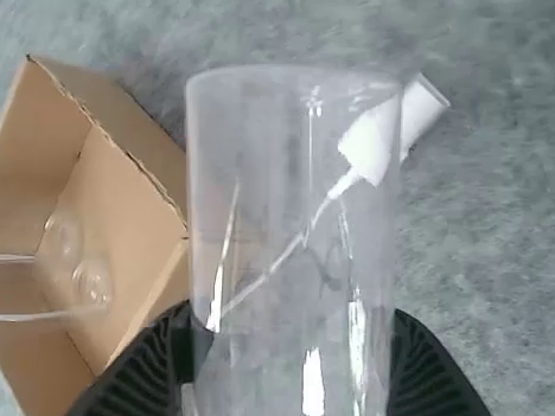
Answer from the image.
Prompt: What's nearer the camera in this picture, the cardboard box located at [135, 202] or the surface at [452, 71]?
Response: the surface at [452, 71]

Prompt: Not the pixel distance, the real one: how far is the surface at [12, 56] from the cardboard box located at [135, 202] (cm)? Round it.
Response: 19 cm

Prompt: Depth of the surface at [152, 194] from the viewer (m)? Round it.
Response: 0.32 m

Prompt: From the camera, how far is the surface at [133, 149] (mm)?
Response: 257 mm

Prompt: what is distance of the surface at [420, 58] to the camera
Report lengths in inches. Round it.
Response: 9 in

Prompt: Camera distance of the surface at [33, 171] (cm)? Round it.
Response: 32 cm

